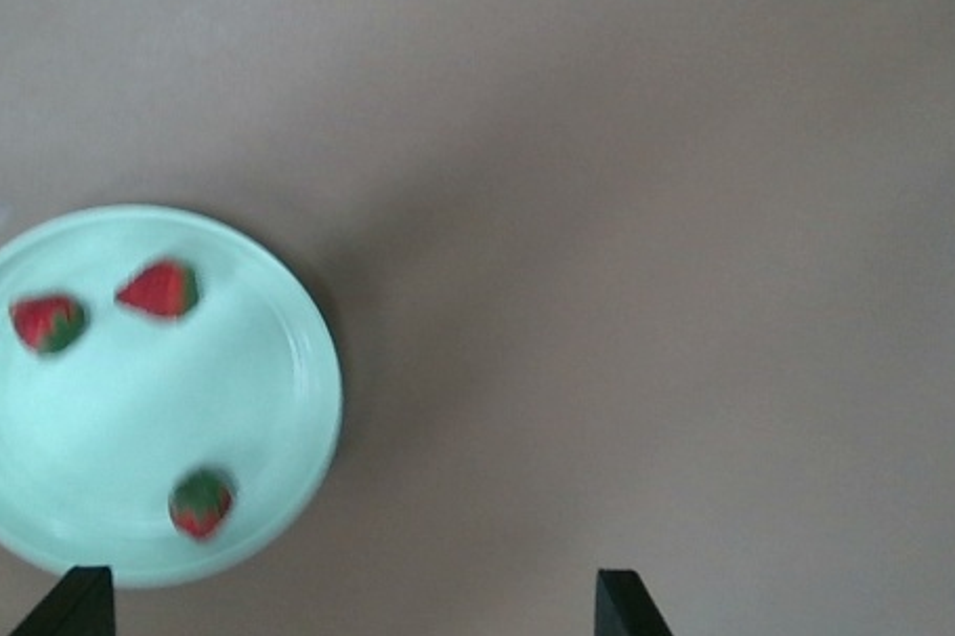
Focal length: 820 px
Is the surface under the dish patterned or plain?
Plain, with soft shadows
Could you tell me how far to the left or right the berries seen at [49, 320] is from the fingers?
left by 0.163 m
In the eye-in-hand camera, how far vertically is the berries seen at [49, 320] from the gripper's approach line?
up by 0.022 m
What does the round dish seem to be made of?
It looks like smooth, slightly shiny plastic or glazed ceramic.
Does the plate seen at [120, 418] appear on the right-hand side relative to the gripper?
no
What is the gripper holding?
The gripper doesn't appear to be holding anything.
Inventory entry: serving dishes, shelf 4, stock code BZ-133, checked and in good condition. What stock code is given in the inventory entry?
BZ-133
